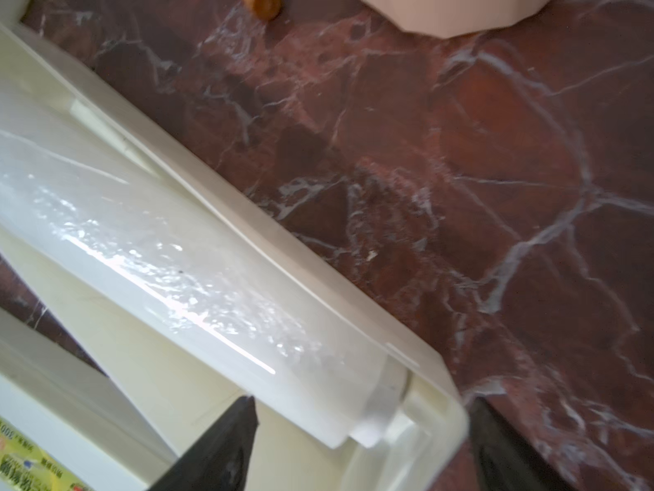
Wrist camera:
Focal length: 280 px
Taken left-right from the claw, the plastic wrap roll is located 94 mm left.
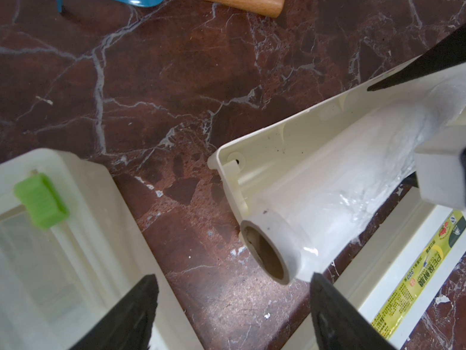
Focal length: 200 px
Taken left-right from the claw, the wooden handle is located 19 mm right.
